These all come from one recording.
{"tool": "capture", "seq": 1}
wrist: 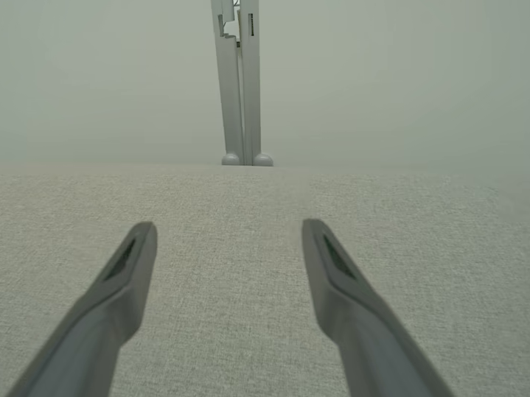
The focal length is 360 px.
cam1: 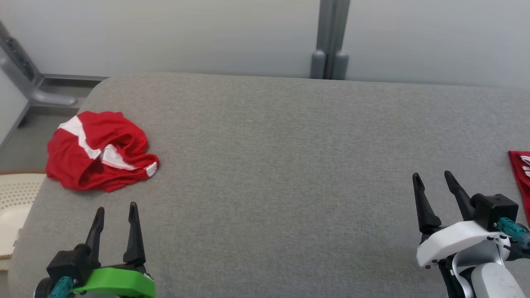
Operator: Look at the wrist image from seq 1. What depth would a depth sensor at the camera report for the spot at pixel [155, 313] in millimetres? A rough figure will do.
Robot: 253
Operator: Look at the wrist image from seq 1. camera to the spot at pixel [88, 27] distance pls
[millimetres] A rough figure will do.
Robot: 644
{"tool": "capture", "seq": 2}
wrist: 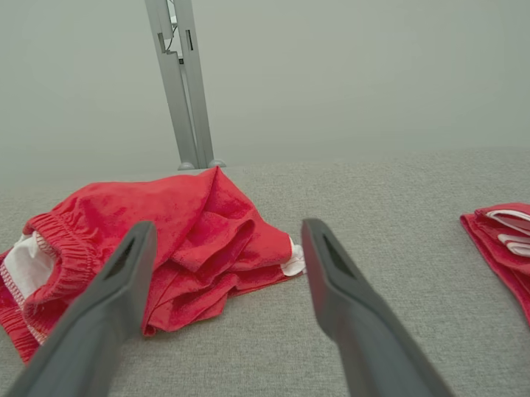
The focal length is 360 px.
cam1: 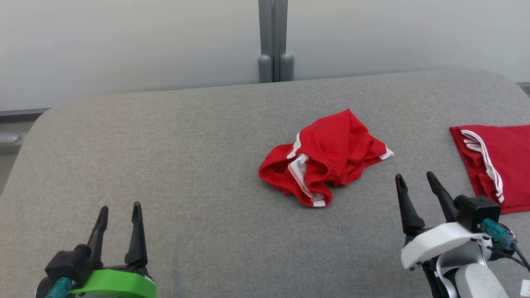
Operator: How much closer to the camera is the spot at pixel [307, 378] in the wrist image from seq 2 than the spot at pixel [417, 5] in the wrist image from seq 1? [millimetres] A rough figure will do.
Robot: 360
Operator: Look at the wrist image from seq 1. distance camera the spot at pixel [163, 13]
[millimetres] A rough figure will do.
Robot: 621
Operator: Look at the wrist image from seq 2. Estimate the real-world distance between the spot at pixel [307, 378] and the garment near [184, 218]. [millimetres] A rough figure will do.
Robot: 133
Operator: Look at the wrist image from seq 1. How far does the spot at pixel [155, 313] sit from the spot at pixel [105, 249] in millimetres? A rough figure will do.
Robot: 91
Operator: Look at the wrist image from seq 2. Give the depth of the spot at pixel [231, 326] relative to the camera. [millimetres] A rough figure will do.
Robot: 254
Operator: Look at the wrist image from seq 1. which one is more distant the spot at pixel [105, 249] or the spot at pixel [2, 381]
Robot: spot at pixel [105, 249]
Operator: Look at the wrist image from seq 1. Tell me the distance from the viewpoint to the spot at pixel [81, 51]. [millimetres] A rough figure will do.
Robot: 671
